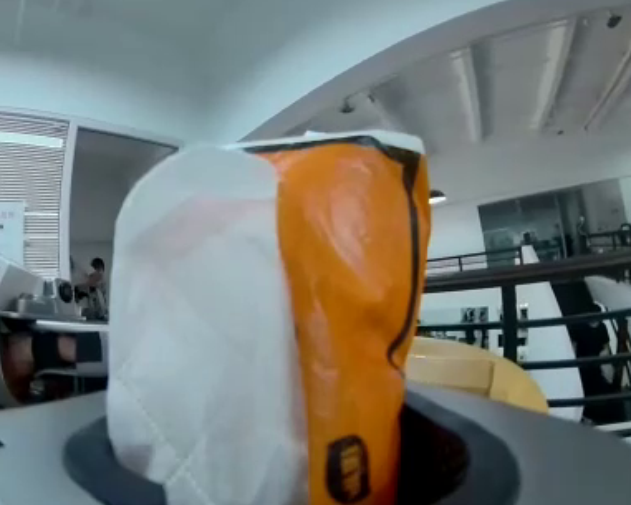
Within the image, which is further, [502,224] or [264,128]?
[502,224]

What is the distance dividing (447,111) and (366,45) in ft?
12.53

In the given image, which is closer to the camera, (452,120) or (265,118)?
(265,118)

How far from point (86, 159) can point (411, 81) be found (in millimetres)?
4176

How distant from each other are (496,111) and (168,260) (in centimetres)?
571.3

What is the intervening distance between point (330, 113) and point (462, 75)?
2.11m

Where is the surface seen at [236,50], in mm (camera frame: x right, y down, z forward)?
(-662, -1836, 1831)

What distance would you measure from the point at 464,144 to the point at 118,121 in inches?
243.59

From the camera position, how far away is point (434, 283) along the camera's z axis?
3.390 ft

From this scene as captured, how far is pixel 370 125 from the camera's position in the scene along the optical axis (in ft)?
13.99

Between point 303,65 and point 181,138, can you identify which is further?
point 181,138

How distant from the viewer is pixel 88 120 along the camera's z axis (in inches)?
49.69

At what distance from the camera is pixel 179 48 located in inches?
74.18

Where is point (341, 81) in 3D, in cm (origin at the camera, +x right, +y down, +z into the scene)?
(17.0, -96.4, 127.5)

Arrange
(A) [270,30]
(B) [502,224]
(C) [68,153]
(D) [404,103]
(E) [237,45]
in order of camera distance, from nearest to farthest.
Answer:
(C) [68,153] < (A) [270,30] < (E) [237,45] < (D) [404,103] < (B) [502,224]

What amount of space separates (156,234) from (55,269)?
1839 mm

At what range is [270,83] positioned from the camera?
1.57 metres

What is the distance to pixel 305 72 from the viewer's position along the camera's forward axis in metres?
1.37

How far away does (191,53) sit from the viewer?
199.1cm

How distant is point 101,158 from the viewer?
1.69 m

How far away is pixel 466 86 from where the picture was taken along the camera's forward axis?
3.27 meters

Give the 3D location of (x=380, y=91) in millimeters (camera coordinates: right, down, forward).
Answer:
(1024, -2420, 3430)

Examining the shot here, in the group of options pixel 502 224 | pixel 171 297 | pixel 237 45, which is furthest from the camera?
pixel 502 224
